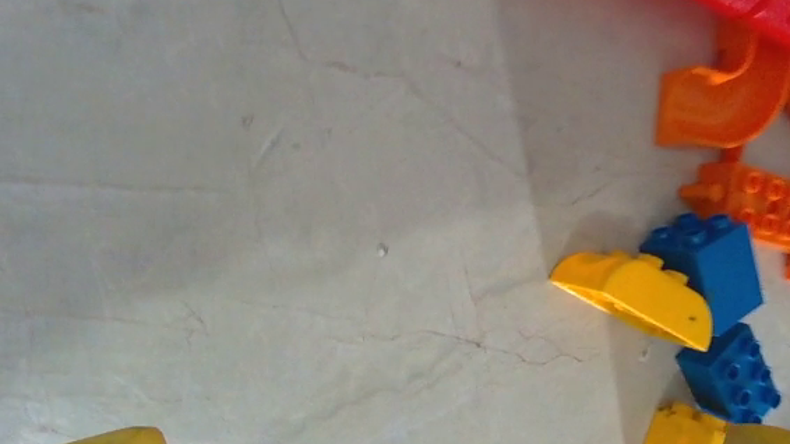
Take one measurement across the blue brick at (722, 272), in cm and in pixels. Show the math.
Actual size ≈ 4.9 cm
Edges: (676, 220), (754, 308)
Apparent size = √((754 − 676)² + (308 − 220)²) = 118 px
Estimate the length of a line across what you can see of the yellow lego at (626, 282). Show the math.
Actual size ≈ 6.3 cm
Edges: (573, 255), (711, 326)
Apparent size = √((711 − 573)² + (326 − 255)²) = 155 px
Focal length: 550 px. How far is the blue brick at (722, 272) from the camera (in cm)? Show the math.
Distance = focal length × actual size ÷ apparent size = 550 × 4.9 ÷ 118 = 22.8 cm
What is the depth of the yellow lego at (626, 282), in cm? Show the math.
Distance = focal length × actual size ÷ apparent size = 550 × 6.3 ÷ 155 = 22.4 cm
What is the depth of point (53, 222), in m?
0.150
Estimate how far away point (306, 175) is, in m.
0.179
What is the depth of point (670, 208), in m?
0.249
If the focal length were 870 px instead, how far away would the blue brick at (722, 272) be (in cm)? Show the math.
Distance = focal length × actual size ÷ apparent size = 870 × 4.9 ÷ 118 = 36.1 cm
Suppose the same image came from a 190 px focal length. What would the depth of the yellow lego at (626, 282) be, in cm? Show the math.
Distance = focal length × actual size ÷ apparent size = 190 × 6.3 ÷ 155 = 7.7 cm
